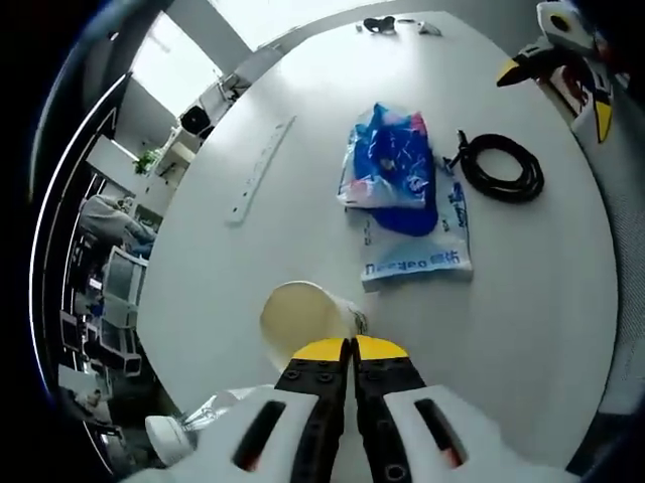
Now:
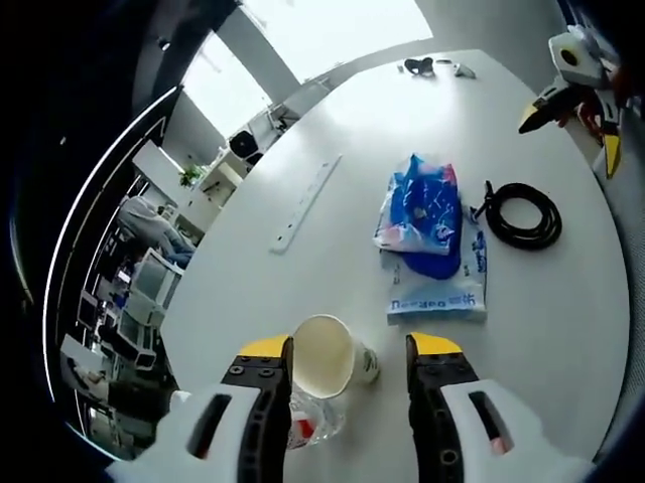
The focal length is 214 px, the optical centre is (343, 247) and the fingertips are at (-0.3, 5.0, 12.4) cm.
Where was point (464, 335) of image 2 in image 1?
[450, 295]
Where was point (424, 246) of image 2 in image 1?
[396, 200]
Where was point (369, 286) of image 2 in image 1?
[338, 249]
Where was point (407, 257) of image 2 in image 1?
[378, 213]
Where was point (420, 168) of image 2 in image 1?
[385, 118]
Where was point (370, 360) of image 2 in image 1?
[361, 324]
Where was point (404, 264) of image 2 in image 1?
[375, 221]
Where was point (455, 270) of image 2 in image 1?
[433, 225]
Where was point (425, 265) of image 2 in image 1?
[400, 221]
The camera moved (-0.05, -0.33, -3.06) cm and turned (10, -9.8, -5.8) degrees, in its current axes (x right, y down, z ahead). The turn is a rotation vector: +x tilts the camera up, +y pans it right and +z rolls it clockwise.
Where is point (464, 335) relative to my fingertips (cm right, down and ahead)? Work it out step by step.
In image 1: (450, 295)
Lens distortion: too large to triangulate
Depth: about 17.8 cm
Right of the camera: about 12.2 cm
Down from the camera: about 8.9 cm
From the fingertips = (right, down, depth) - fingertips = (12.2, 8.9, 17.8) - (-0.3, 5.0, 12.4) = (12.5, 3.9, 5.4) cm
Would the fingertips close on that exact spot? no
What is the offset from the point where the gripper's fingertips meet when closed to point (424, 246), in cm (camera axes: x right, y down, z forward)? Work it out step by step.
In image 1: (396, 200)
Lens distortion: too large to triangulate
Depth: about 23.0 cm
Right of the camera: about 9.2 cm
Down from the camera: about -0.2 cm
From the fingertips = (right, down, depth) - fingertips = (9.2, -0.2, 23.0) - (-0.3, 5.0, 12.4) = (9.5, -5.2, 10.6) cm
Would the fingertips close on that exact spot? no
